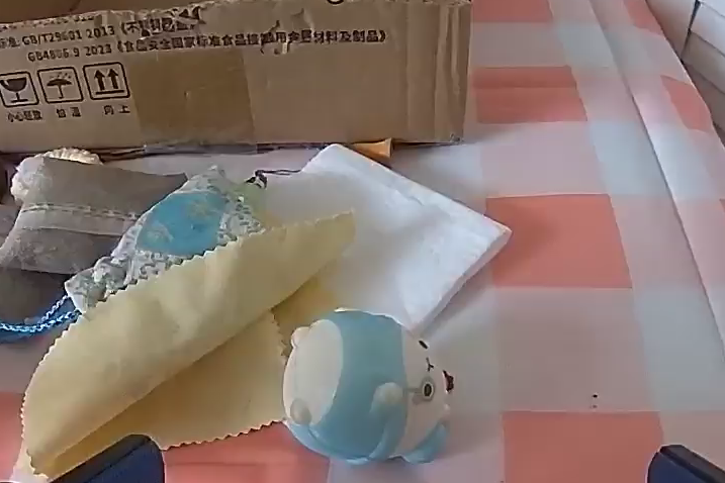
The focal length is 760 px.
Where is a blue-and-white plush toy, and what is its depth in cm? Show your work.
Position in the image: (369, 389)
Edge pixels: (283, 375), (449, 400)
Apparent size = √((449 - 283)² + (400 - 375)²) = 168 px
Physical size ≈ 5.1 cm
Depth = focal length · physical size / apparent size = 760 · 5.1 / 168 = 23.1 cm
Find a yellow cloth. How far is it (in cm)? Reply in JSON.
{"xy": [172, 339], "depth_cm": 23.9}
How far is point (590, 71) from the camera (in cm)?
40.5
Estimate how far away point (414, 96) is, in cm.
33.3
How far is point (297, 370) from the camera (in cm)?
22.3
